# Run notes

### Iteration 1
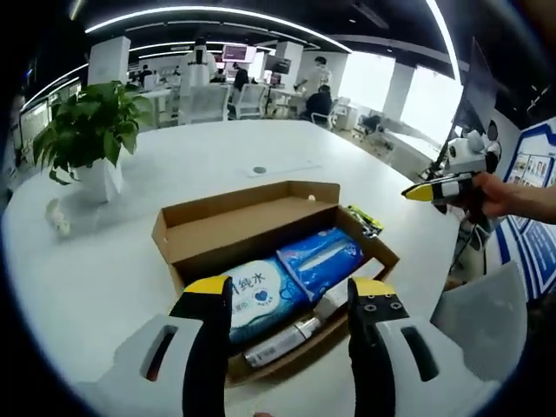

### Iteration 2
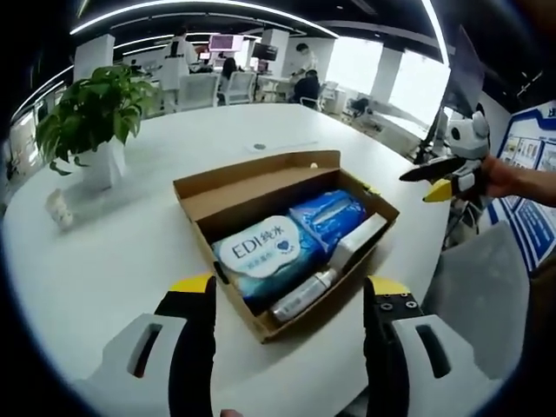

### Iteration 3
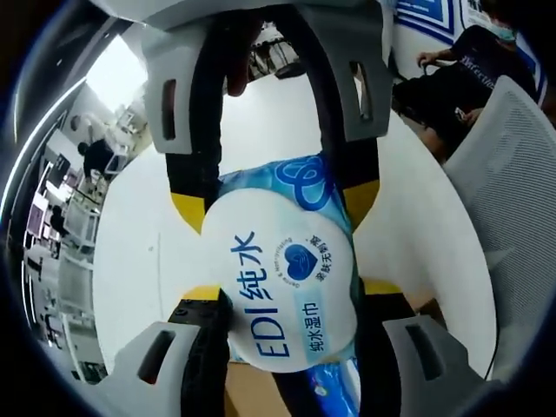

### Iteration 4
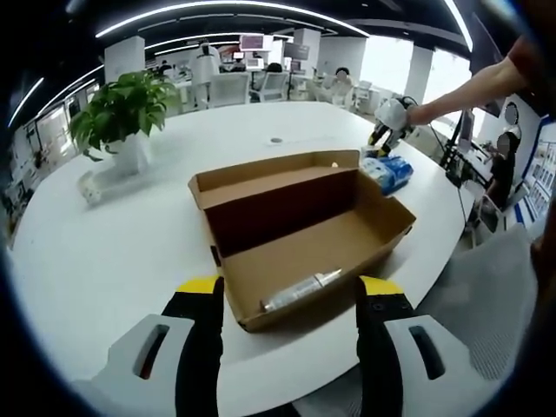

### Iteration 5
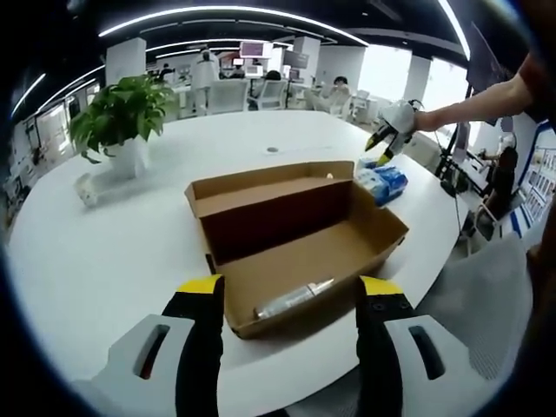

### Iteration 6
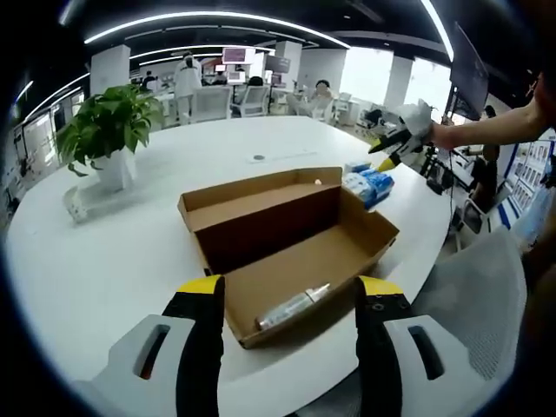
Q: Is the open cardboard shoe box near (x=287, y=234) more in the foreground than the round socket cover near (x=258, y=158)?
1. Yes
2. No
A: 1. Yes
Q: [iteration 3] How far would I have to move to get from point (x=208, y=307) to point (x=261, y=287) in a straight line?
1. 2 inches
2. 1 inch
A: 2. 1 inch
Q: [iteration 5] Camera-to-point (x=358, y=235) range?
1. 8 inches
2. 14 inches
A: 2. 14 inches
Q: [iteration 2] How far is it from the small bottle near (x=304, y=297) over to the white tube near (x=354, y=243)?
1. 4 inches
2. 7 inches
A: 1. 4 inches
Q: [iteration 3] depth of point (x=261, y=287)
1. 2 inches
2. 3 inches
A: 2. 3 inches
